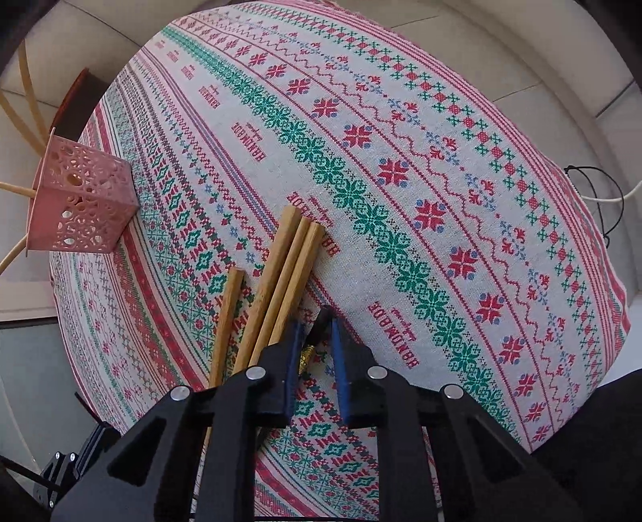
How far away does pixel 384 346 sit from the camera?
0.116 m

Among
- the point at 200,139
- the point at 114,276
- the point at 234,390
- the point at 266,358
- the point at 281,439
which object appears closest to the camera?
the point at 234,390

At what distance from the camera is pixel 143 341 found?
0.167m

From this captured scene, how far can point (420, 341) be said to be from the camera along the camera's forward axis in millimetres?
111

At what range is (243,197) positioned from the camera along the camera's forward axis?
0.139 m

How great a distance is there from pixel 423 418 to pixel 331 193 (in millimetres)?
109

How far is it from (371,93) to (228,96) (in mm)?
107

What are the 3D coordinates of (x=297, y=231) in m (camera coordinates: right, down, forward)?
(-0.010, -0.017, 0.124)

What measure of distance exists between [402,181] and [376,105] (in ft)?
0.162

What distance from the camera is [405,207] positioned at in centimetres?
11.4

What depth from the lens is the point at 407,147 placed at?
113mm

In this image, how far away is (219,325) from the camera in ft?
0.441

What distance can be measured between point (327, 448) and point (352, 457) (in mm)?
17

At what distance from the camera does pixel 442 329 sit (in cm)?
10.8

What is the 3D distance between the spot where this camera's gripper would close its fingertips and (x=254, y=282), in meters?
0.045

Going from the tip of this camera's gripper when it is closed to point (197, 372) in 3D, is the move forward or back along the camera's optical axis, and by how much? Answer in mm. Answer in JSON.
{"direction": "forward", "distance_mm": 20}

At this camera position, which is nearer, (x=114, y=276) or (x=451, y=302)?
(x=451, y=302)

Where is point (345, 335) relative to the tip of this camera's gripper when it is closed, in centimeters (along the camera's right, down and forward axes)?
(1.1, -0.7, -2.6)

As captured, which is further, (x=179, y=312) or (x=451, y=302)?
(x=179, y=312)

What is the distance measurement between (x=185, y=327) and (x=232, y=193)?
96 mm

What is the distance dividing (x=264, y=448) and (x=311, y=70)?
0.856ft

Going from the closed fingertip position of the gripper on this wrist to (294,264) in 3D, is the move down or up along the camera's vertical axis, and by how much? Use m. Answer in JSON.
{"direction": "up", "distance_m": 0.037}

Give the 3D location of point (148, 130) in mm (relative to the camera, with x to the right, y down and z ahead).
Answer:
(-165, -132, 173)

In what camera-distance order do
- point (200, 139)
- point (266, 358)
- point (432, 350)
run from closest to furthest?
1. point (266, 358)
2. point (432, 350)
3. point (200, 139)

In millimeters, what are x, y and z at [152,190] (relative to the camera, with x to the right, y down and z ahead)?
(-136, -61, 165)

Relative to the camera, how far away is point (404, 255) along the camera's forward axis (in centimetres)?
11.4

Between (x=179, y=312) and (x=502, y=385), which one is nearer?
(x=502, y=385)
